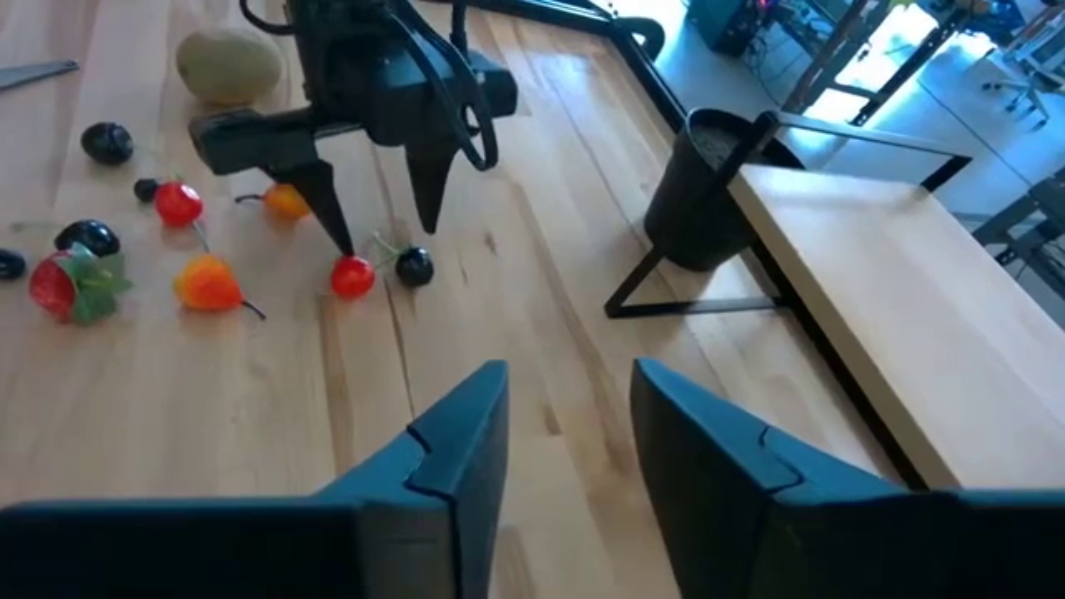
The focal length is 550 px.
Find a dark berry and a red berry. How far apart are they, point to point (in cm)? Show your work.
Dark berry: pixel (105, 138), depth ≈ 31.6 cm
Red berry: pixel (353, 277), depth ≈ 32.1 cm
Difference in the image plane ≈ 16.7 cm
Depth difference = 32.1 - 31.6 = 0.5 cm
Straight-line distance = √(difference in the image plane² + depth difference²) = √(16.7² + 0.5²) = 16.7 cm
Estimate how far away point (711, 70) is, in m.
3.131
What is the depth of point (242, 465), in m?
0.255
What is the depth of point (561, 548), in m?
0.285
